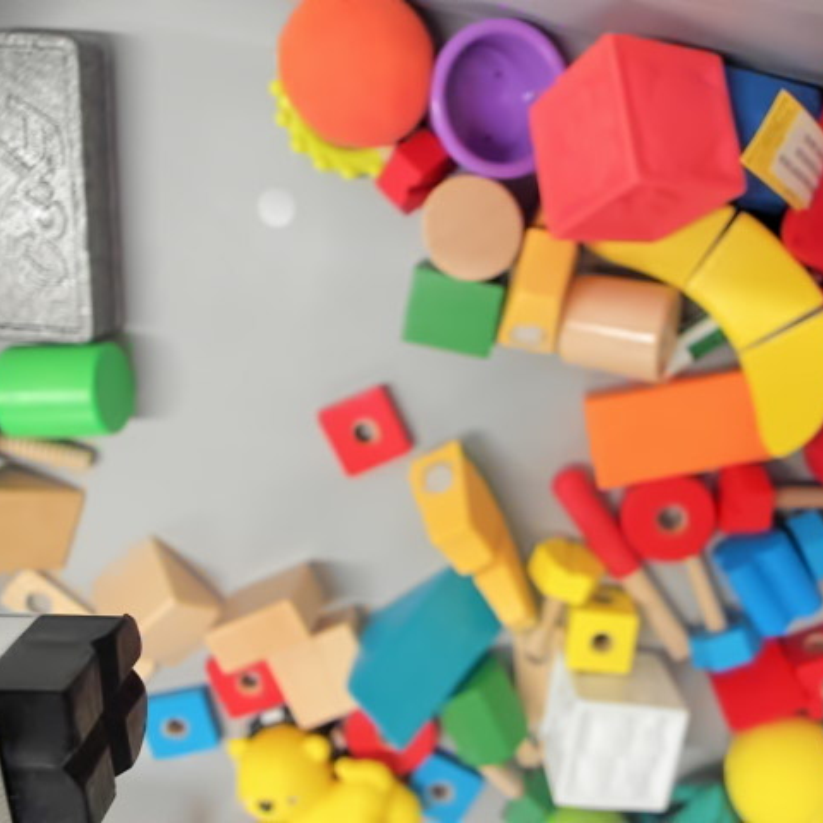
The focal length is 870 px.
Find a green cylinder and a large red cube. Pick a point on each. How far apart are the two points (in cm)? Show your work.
Green cylinder: at (62, 391), depth ≈ 37.9 cm
Large red cube: at (635, 138), depth ≈ 30.2 cm
Gap in the image plane ≈ 25.4 cm
Depth gap = 37.9 - 30.2 = 7.7 cm
Straight-line distance = sqrt(gap in the image plane^2 + depth gap^2) = sqrt(25.4^2 + 7.7^2) = 26.5 cm
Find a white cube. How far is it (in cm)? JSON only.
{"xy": [612, 738], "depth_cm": 41.2}
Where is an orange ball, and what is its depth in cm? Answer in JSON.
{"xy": [355, 67], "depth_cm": 33.2}
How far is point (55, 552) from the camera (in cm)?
43.2
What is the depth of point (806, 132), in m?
0.29
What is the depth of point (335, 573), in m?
0.45
